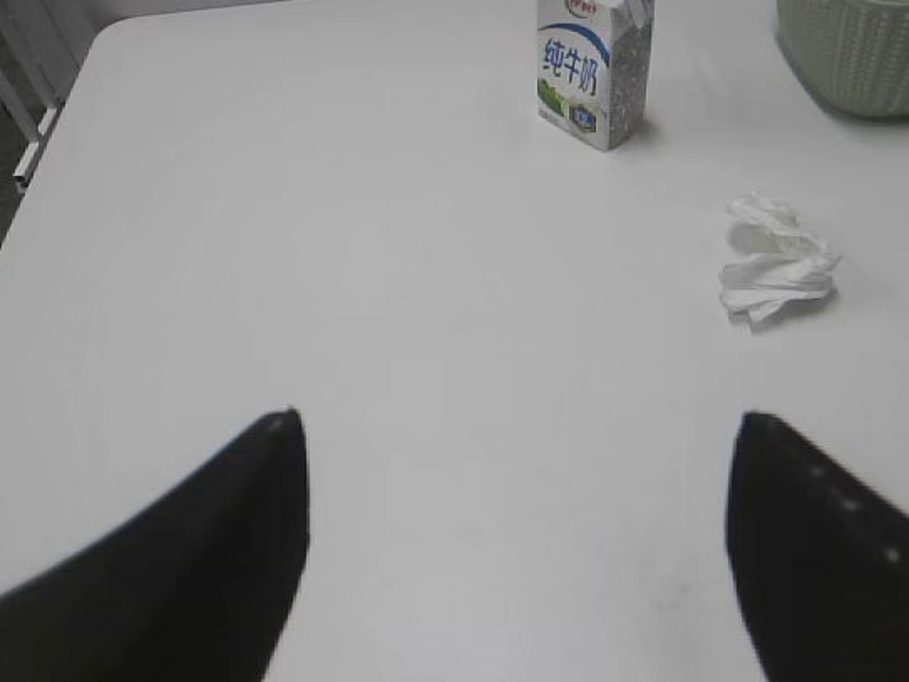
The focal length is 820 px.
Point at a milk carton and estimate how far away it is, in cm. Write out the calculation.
Location: (595, 4)
Endpoints: (538, 48), (650, 50)
Apparent size = sqrt((650 - 538)^2 + (50 - 48)^2) = 112 px
True size: about 6.7 cm
Distance from the camera = focal length * true size / apparent size = 820 * 6.7 / 112 = 49.1 cm
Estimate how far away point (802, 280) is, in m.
0.407
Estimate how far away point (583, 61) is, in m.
0.480
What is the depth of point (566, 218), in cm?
47.7
